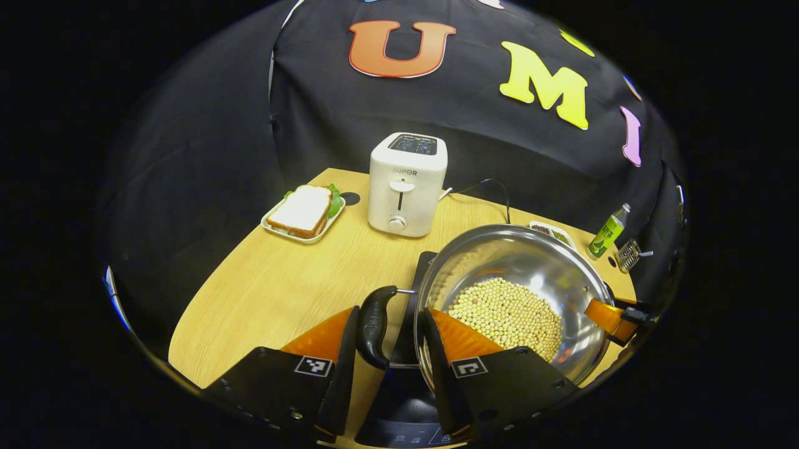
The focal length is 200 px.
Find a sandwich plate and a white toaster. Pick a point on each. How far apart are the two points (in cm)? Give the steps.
Sandwich plate: pixel (267, 226), depth ≈ 29.2 cm
White toaster: pixel (409, 156), depth ≈ 27.0 cm
Difference across the image ≈ 26.6 cm
Depth difference = 29.2 − 27.0 = 2.2 cm
Straight-line distance = √(difference across the image² + depth difference²) = √(26.6² + 2.2²) = 26.7 cm
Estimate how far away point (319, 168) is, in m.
0.60
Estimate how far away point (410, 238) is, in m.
0.35
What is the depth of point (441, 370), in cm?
6.5
